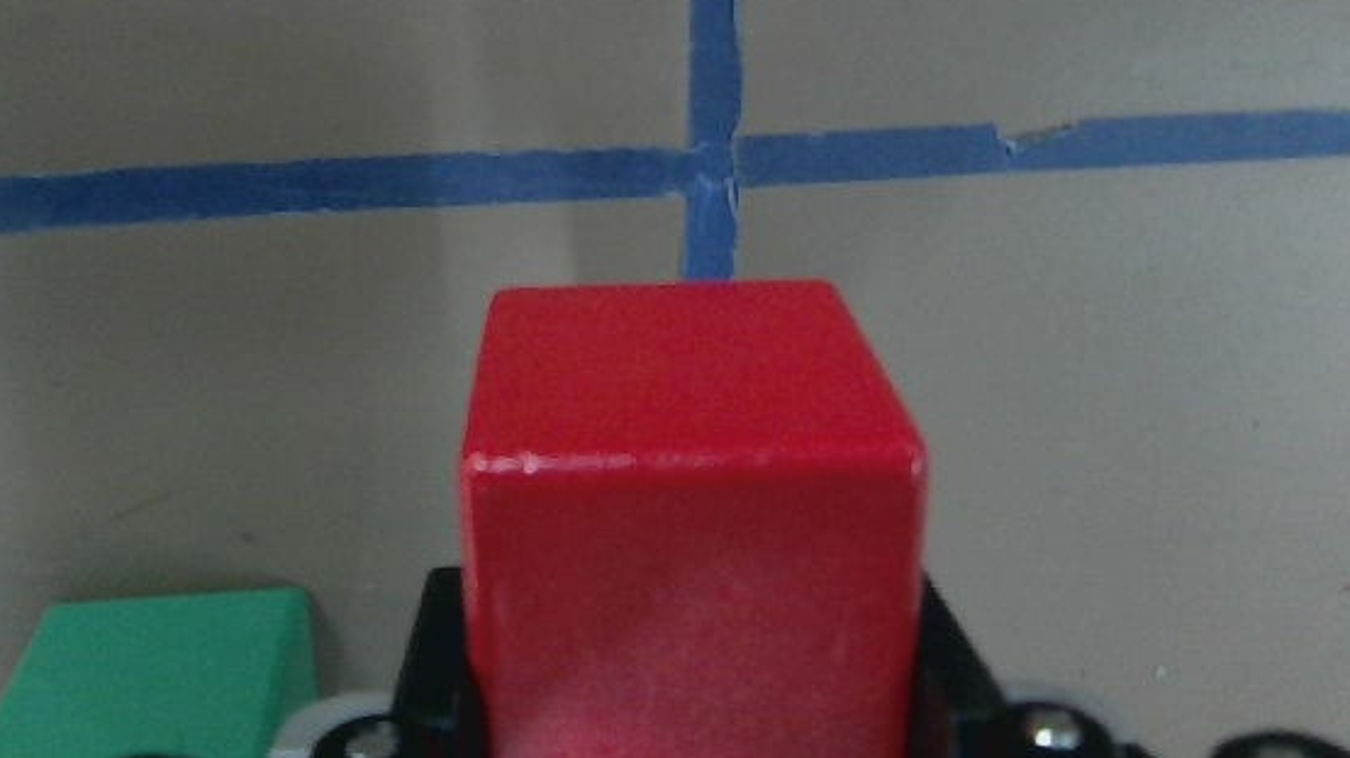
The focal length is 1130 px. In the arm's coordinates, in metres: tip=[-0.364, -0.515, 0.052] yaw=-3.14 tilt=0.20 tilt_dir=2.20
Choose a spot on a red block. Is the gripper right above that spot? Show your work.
Red block: pixel (693, 459)
Where the gripper would land: (609, 426)
Offset right in the image ≈ -0.004 m
Offset up in the image ≈ 0.044 m (measured in the arm's xy plane; from this camera angle, the point appears below the landing spot)
Image right, in the arm's axes = (cos(yaw), sin(yaw)) = (cos(-3.14), sin(-3.14)) = (-1.000, -0.002)
Image up, in the arm's axes = (-sin(yaw), cos(yaw)) = (0.002, -1.000)
Move = offset right × image right + offset up × image up = -0.004 × (-1.000, -0.002) + 0.044 × (0.002, -1.000) = (0.004, -0.044) m
New position = tip + move = (-0.364, -0.515) + (0.004, -0.044) = (-0.360, -0.559) m
Distance to move = √(0.004² + (-0.044)²) = 0.044 m
Lined up (within 0.02 m)? 0.044 ≥ 0.02, so no
